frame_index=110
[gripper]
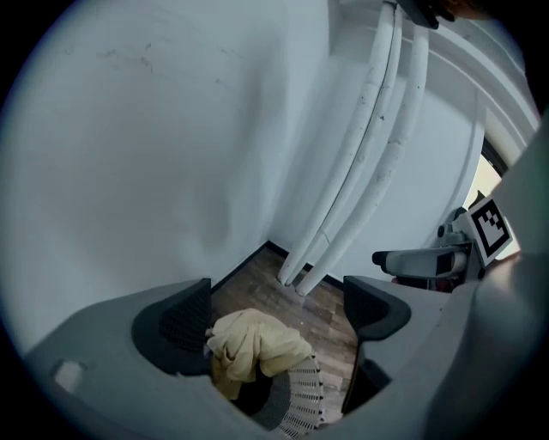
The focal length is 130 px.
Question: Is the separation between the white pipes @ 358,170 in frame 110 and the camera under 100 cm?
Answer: yes

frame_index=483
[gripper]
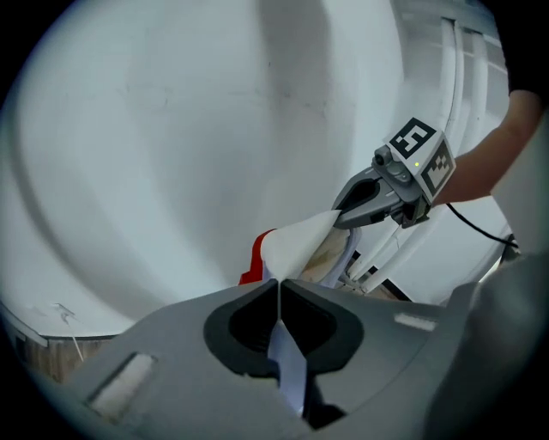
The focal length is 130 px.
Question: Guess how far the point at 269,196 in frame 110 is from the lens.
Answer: 75.7 cm

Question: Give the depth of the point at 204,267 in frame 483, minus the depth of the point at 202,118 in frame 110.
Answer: 13.9 cm

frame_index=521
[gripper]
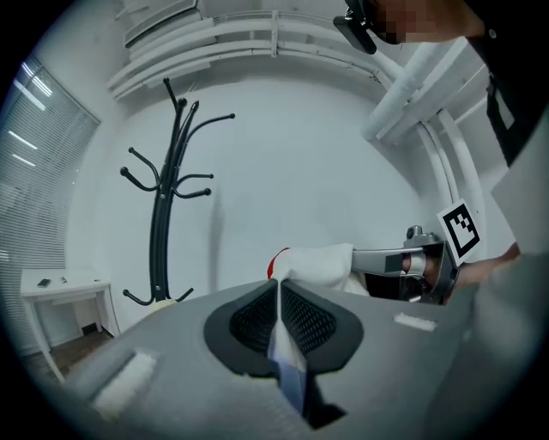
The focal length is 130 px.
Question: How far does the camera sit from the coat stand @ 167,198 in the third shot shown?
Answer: 30.3 cm

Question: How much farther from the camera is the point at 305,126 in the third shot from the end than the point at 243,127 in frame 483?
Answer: 47.6 cm

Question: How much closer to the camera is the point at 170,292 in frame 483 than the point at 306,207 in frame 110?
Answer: 53.9 cm

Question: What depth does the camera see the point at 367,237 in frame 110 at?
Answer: 74.8 cm

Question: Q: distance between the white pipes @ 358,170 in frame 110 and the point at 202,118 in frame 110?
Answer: 58.4 cm

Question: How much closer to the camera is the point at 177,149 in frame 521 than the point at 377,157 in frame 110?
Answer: 15.9 cm

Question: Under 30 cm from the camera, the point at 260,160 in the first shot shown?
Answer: no

